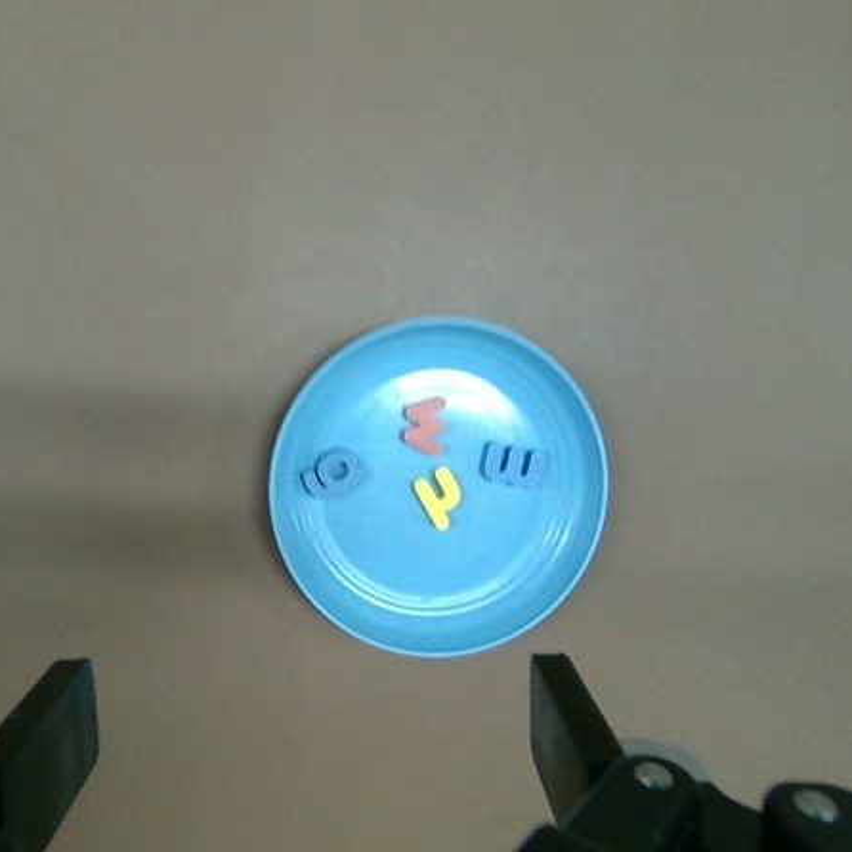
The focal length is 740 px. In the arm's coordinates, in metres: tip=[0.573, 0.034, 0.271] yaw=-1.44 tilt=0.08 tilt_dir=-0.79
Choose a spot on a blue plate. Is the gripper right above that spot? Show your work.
Blue plate: pixel (442, 478)
Spot straight below the gripper: (310, 467)
Offset right in the image: about 0.077 m
Offset up in the image: about -0.009 m
Image right, in the arm's axes = (cos(yaw), sin(yaw)) = (cos(-1.44), sin(-1.44)) = (0.130, -0.991)
Image up, in the arm's axes = (-sin(yaw), cos(yaw)) = (0.991, 0.130)
Move = offset right * image right + offset up * image up = 0.077 * (0.130, -0.991) + (-0.009) * (0.991, 0.130) = (0.001, -0.077) m
Goal = tip + move = (0.573, 0.034) + (0.001, -0.077) = (0.574, -0.043) m
Length of the move = sqrt(0.001^2 + (-0.077)^2) = 0.077 m
Lined up (within 0.02 m)? 0.077 >= 0.02, so no
